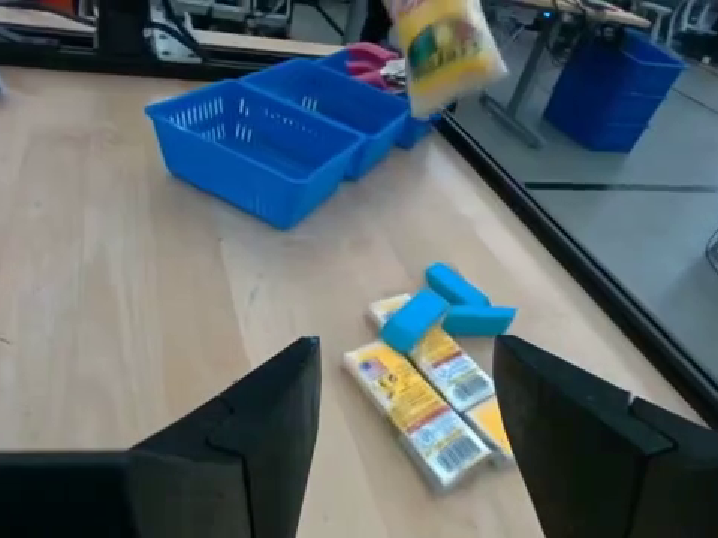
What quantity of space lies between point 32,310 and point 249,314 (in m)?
0.13

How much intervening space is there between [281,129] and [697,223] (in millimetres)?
2900

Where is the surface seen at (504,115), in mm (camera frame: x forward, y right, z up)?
(3091, 939, 986)

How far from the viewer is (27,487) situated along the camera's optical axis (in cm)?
3.5

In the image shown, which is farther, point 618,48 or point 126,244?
point 618,48

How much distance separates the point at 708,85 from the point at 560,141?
3.35m

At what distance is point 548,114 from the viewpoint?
3.32 meters

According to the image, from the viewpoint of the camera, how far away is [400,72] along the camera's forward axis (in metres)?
0.53

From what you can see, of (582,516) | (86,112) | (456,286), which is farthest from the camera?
(86,112)

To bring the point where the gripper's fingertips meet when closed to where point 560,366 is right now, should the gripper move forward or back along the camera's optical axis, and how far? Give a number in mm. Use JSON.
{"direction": "back", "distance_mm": 23}

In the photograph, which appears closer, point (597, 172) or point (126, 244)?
point (126, 244)

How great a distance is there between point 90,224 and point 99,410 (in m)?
0.16

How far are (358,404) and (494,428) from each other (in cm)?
8.0

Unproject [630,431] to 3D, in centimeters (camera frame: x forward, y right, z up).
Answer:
(6.3, 3.6, -2.1)

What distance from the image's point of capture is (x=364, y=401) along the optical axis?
29.0 centimetres

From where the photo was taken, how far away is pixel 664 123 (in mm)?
3910

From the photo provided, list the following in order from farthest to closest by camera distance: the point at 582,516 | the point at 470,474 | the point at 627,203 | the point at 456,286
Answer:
the point at 627,203 > the point at 456,286 > the point at 470,474 > the point at 582,516

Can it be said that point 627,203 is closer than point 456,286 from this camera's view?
No

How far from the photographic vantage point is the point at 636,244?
230.1 cm

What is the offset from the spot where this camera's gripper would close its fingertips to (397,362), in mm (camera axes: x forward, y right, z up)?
(191, 13, -39)

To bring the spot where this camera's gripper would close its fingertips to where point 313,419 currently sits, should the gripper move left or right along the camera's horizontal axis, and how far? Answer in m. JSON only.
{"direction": "left", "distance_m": 0.020}

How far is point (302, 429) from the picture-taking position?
85mm

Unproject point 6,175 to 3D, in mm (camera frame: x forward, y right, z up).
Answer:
(375, -277, 73)

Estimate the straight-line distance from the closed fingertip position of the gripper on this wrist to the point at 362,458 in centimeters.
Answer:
17.5

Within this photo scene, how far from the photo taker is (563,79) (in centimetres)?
315.6

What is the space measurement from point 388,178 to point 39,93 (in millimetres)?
360

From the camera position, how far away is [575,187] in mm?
2631
